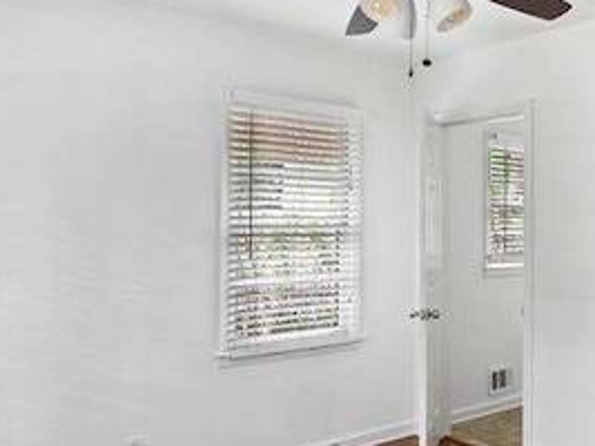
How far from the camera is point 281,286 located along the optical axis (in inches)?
157

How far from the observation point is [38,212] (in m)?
3.33

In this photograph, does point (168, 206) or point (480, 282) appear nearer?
point (168, 206)

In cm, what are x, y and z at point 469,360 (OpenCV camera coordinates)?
(129, 102, 475)

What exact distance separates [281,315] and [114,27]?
1.78 meters

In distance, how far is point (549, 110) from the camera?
360cm

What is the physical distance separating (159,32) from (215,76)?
0.35m

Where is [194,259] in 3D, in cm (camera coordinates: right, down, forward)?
(-52, 20, 375)

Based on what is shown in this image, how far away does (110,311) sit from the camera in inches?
138

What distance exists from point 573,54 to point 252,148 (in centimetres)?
188

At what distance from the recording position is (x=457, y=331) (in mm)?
4697

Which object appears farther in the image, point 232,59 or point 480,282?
point 480,282

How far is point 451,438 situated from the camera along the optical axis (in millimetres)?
4397

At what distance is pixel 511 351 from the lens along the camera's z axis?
16.4 feet

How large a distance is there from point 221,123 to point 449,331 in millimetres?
2170

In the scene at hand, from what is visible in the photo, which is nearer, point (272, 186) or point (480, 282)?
point (272, 186)

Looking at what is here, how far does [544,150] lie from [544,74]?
439mm

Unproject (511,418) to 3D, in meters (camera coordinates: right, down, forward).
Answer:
(1.60, 1.45, 4.68)

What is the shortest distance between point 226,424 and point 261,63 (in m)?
2.07

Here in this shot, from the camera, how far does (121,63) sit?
357cm

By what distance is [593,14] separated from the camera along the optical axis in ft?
10.9
